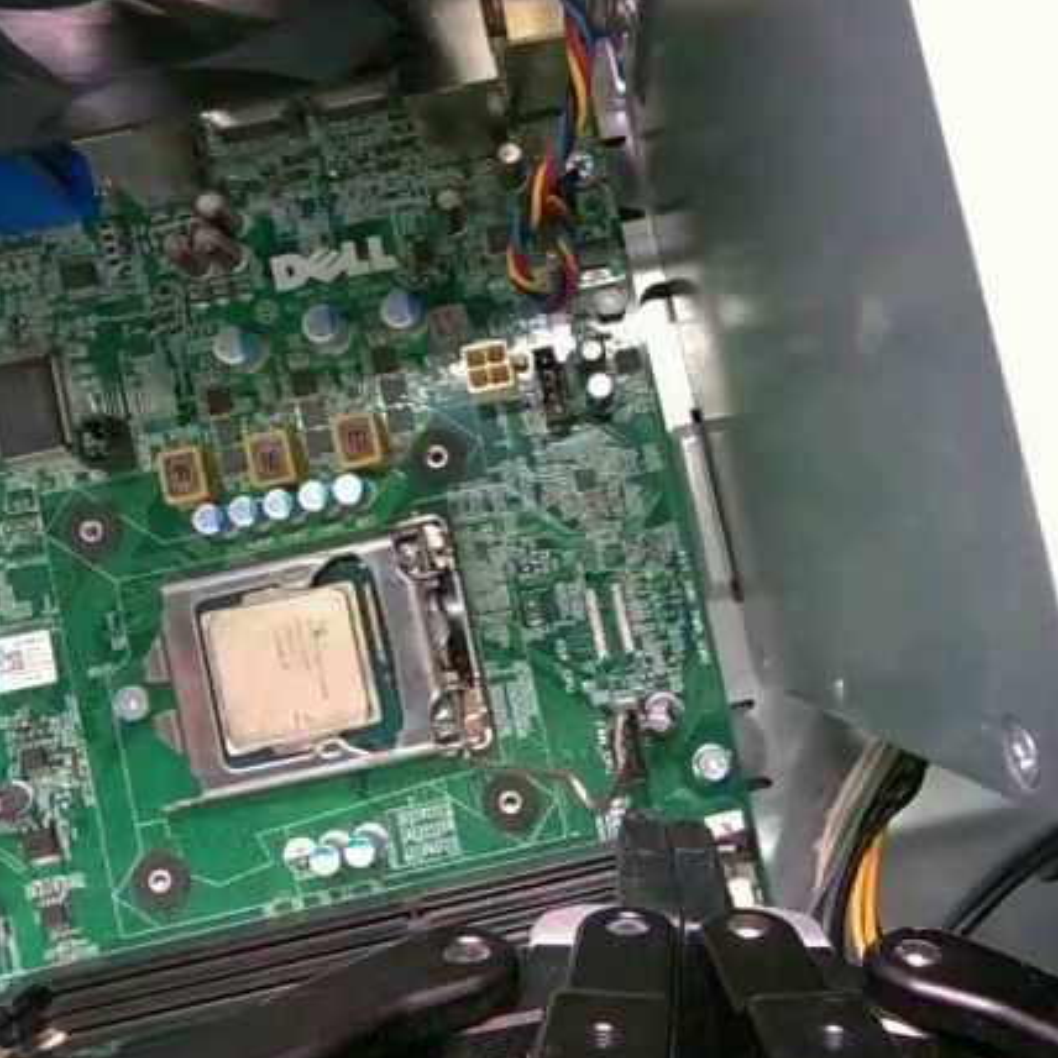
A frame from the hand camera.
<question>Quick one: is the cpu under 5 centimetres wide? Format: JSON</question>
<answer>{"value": true}</answer>
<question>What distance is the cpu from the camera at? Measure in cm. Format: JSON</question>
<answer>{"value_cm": 20.5}</answer>
